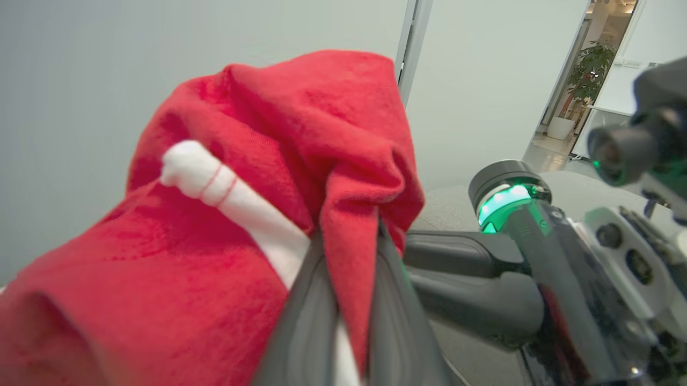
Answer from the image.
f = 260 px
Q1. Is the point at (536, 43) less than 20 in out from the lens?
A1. No.

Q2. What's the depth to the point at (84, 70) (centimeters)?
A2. 41.0 cm.

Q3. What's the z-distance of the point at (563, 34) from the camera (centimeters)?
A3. 105.0 cm.

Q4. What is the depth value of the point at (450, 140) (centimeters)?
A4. 100.0 cm.

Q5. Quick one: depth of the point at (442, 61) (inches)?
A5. 31.8 in.

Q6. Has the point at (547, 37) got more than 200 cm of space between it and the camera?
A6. No.

